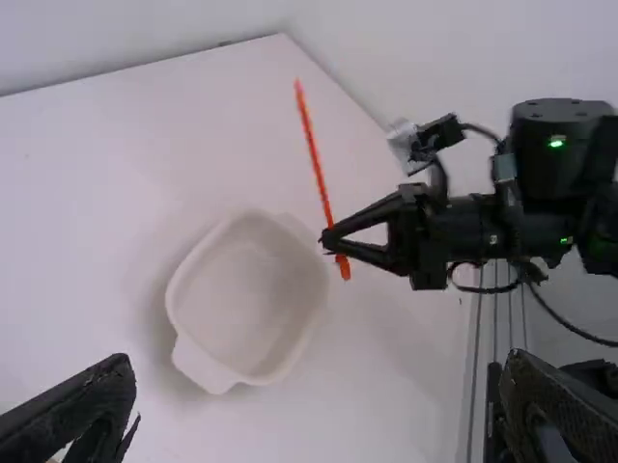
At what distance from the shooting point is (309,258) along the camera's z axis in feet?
1.530

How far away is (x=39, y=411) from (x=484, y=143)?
92.9cm

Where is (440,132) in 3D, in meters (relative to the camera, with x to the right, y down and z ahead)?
(0.093, -0.077, 0.284)

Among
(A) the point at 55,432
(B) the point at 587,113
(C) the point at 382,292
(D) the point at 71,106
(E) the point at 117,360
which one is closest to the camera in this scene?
(A) the point at 55,432

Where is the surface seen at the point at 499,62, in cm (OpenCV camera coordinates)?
(37.1, -35.3, 76.1)

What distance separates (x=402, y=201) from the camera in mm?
312

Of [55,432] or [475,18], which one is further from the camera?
[475,18]

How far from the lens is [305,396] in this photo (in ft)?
1.310

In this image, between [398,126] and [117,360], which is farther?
[398,126]

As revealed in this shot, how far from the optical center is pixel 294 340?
0.399 m

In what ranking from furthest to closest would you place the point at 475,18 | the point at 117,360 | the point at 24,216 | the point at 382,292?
1. the point at 475,18
2. the point at 382,292
3. the point at 24,216
4. the point at 117,360

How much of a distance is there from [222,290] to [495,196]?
0.930 ft

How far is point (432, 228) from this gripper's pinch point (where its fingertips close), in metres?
0.227

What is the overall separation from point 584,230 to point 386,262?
0.155 meters

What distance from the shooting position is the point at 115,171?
414 mm

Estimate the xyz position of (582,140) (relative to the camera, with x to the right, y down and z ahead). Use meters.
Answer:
(0.182, -0.065, 0.256)

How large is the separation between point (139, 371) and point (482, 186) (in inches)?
32.85

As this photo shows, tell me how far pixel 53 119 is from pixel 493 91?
78.4 cm

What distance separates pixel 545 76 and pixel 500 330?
0.507m

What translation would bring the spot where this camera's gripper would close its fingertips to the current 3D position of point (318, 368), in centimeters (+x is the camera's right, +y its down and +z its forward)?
(0.0, 11.8, 33.3)

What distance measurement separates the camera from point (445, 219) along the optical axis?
0.303m

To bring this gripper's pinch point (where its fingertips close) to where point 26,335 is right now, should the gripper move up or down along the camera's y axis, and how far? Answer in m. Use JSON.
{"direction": "down", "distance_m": 0.043}

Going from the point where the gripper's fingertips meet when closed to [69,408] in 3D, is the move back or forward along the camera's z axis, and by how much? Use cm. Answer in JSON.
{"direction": "back", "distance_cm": 2.5}

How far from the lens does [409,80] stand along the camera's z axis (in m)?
0.847

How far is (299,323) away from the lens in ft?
1.379

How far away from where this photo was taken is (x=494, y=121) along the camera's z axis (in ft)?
2.688
